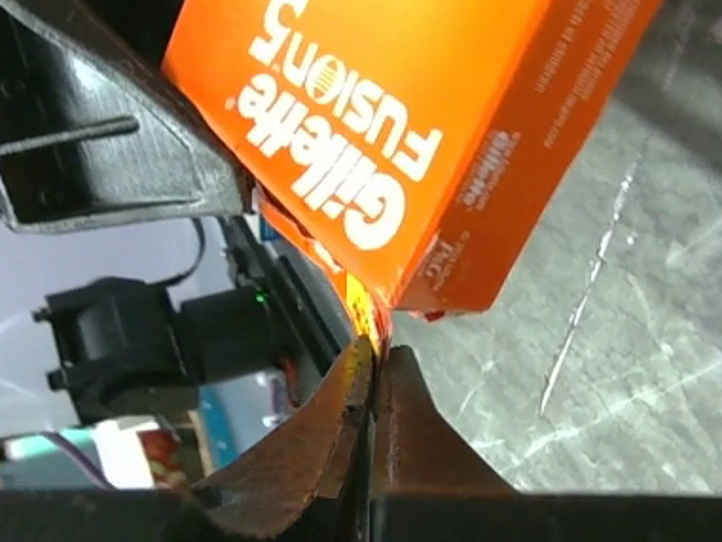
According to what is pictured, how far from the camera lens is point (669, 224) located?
0.19 m

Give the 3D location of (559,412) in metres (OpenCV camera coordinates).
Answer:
(0.069, 0.049, 0.253)

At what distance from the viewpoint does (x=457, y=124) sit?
11.7cm

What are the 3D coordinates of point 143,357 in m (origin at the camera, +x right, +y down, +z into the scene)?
(-0.134, 0.053, 0.468)

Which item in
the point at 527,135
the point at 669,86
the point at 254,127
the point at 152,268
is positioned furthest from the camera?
the point at 152,268

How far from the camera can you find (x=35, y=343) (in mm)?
458

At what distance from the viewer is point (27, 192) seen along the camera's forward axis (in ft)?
0.66

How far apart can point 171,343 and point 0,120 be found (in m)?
0.30

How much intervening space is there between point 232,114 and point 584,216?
0.366 feet

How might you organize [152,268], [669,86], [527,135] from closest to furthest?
[527,135]
[669,86]
[152,268]

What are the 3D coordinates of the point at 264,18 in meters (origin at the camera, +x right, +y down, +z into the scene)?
(-0.020, -0.052, 0.154)

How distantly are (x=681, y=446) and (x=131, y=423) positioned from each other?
771 millimetres

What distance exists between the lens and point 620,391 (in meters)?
0.22

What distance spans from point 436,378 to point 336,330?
12.6 cm

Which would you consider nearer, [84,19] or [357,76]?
[357,76]

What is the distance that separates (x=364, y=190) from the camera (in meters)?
0.13

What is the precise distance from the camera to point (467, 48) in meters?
0.12

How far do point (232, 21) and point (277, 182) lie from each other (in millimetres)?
40

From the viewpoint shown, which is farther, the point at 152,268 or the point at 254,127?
the point at 152,268

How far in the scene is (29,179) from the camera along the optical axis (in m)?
0.20

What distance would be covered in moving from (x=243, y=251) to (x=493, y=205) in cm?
45.8

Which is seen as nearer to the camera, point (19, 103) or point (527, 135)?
point (527, 135)

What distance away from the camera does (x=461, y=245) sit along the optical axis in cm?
12.4
